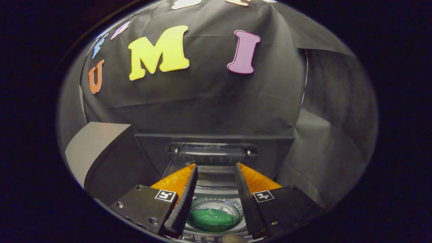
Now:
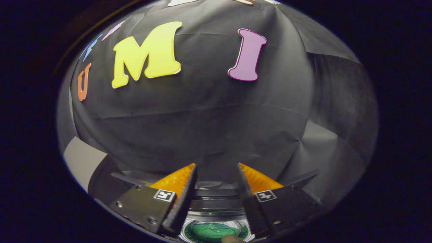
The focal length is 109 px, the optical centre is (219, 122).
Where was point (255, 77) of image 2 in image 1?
[251, 70]
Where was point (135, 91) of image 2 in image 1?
[150, 82]
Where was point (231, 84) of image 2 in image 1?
[230, 76]
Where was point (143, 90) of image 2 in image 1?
[158, 81]
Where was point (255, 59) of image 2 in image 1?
[251, 55]
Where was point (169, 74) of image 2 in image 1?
[180, 69]
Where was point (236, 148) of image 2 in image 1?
[236, 132]
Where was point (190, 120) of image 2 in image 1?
[196, 106]
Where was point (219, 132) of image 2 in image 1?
[221, 117]
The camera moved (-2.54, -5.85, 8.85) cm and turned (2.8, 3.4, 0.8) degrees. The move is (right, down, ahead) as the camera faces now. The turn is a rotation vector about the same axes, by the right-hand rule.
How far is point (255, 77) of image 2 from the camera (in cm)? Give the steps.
Match in image 1: (251, 70)
Lens distortion: too large to triangulate
Depth by eye ~ 40.7 cm
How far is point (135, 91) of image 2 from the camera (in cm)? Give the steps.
Match in image 1: (150, 82)
Lens distortion: too large to triangulate
Depth by eye ~ 35.2 cm
